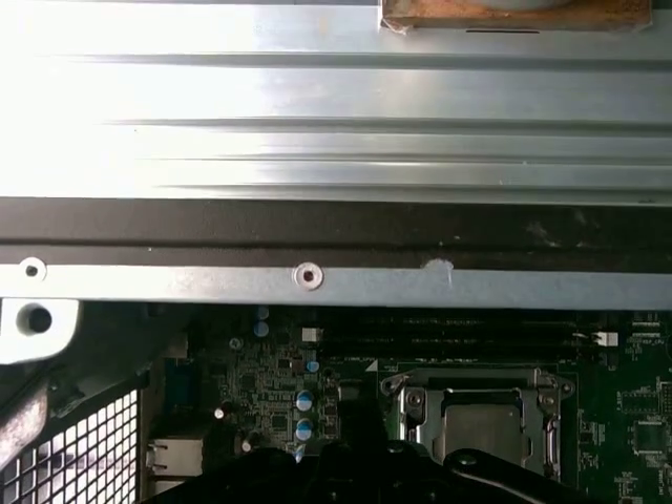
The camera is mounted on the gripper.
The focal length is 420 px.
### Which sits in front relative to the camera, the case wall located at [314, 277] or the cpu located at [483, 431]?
The case wall, I think.

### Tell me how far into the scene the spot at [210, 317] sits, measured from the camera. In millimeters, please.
222 mm, roughly.

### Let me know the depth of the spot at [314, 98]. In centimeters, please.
Close to 24.9 cm.

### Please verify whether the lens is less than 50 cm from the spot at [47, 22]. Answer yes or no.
Yes

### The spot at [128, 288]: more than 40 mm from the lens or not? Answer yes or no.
Yes

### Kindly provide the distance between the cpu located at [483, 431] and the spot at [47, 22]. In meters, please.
Approximately 0.343 m.

